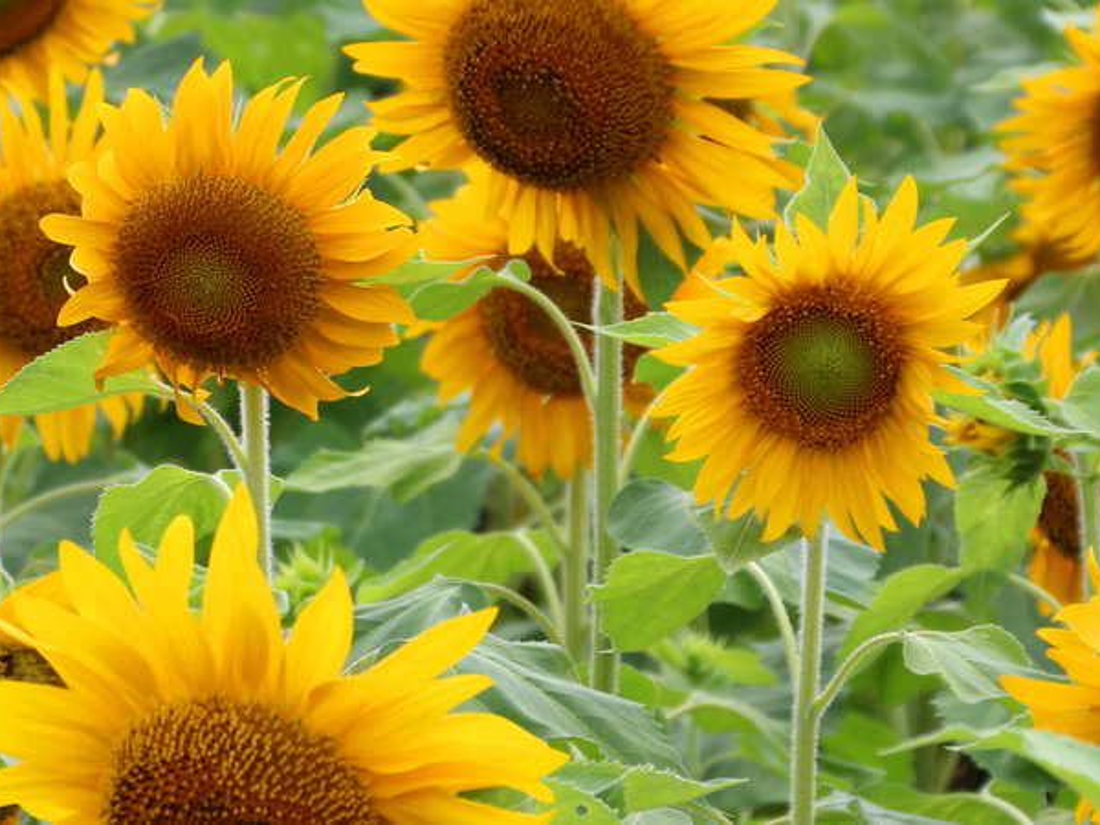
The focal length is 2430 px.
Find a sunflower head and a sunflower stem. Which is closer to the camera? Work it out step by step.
Sunflower head: pixel (235, 241), depth ~ 121.0 cm
Sunflower stem: pixel (607, 464), depth ~ 142.1 cm
Depths: 121.0 < 142.1
Closer to the camera: sunflower head
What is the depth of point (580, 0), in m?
1.348
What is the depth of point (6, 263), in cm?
160.3
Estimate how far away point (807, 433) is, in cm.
126.1
